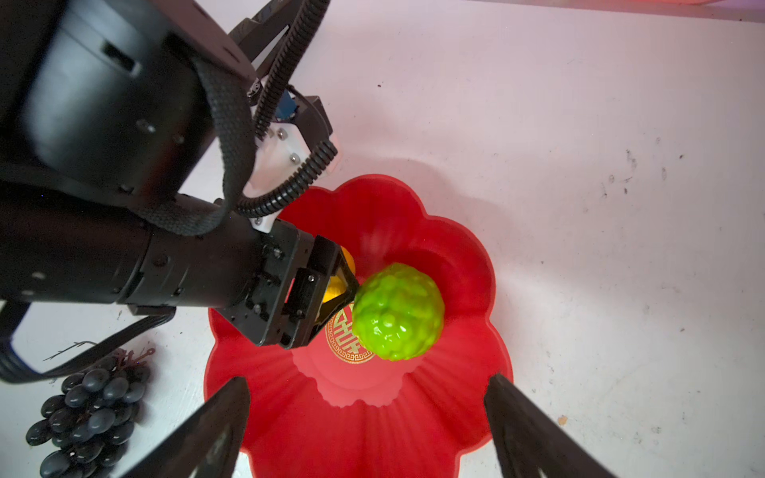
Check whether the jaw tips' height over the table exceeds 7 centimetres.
Yes.
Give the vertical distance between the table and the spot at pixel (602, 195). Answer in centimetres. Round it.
0 centimetres.
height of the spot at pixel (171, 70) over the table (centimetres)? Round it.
22 centimetres.
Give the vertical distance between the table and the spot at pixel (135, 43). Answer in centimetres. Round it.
23 centimetres.
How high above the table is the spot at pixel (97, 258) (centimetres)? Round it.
19 centimetres.
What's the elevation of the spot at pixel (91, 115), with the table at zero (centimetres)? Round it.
22 centimetres.
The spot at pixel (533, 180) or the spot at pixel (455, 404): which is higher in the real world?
The spot at pixel (455, 404).
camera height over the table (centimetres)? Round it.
27 centimetres.
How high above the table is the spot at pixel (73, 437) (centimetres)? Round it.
5 centimetres.
